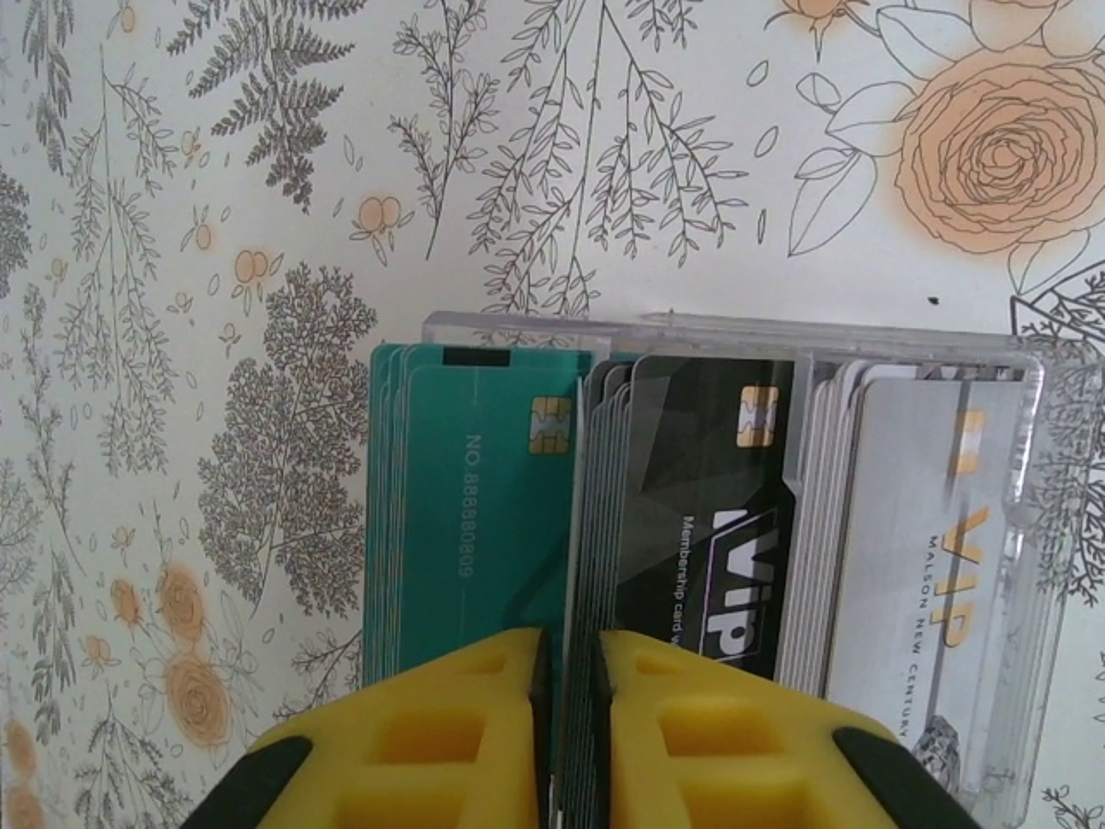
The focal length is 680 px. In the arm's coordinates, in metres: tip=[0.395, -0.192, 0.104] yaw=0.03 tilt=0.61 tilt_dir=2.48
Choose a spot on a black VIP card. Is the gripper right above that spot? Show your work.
Black VIP card: at (703, 551)
Where the gripper would land: (633, 609)
Offset right in the picture ≈ 0.009 m
Offset up in the picture ≈ 0.009 m
Picture right, in the arm's axes = (cos(yaw), sin(yaw)) = (cos(0.03), sin(0.03)) = (1.000, 0.030)
Picture up, in the arm's axes = (-sin(yaw), cos(yaw)) = (-0.030, 1.000)
Move = offset right × picture right + offset up × picture up = 0.009 × (1.000, 0.030) + 0.009 × (-0.030, 1.000) = (0.009, 0.009) m
New position = tip + move = (0.395, -0.192) + (0.009, 0.009) = (0.404, -0.183) m
Distance to move = √(0.009² + 0.009²) = 0.013 m
Lined up (within 0.02 m)? 0.013 < 0.02, so yes
